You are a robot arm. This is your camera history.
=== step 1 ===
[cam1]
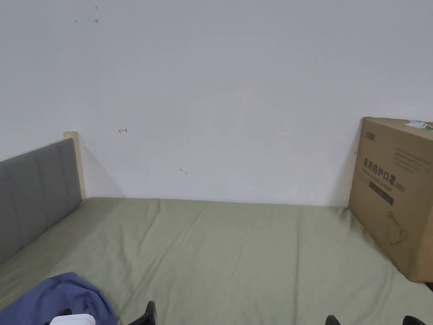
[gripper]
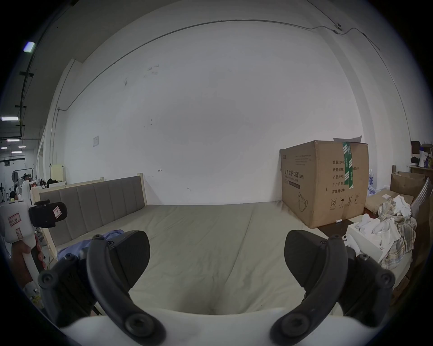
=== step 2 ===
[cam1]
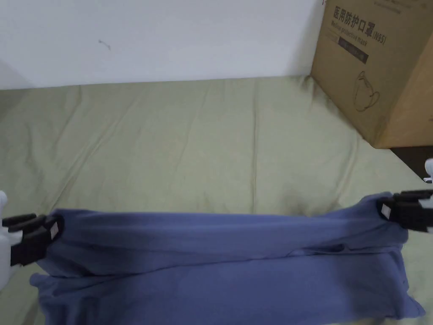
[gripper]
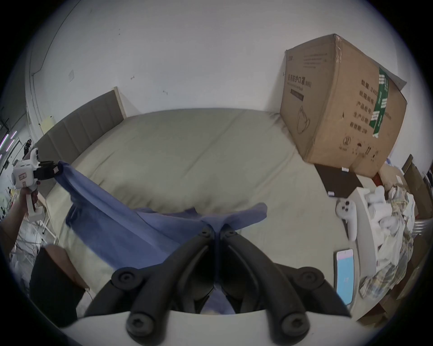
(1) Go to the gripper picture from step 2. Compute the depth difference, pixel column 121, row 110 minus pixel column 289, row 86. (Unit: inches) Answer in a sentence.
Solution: The gap is 16.6 inches.
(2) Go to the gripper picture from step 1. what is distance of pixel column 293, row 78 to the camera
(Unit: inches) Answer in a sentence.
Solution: Its depth is about 40.1 inches.
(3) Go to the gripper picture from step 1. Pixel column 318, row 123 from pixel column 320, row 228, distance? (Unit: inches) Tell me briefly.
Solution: ~44.1 inches
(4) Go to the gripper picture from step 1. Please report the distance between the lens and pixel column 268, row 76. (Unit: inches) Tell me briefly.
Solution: 42.2 inches or so.
